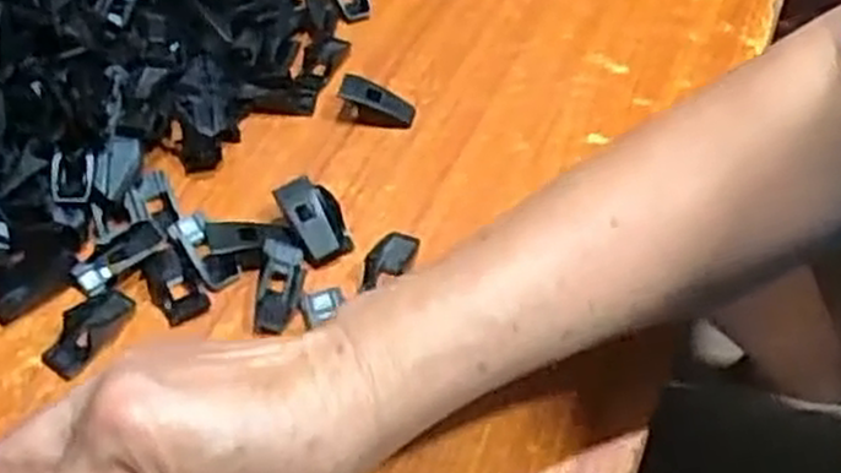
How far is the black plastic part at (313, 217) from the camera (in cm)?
43.7
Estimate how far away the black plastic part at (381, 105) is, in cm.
48.9
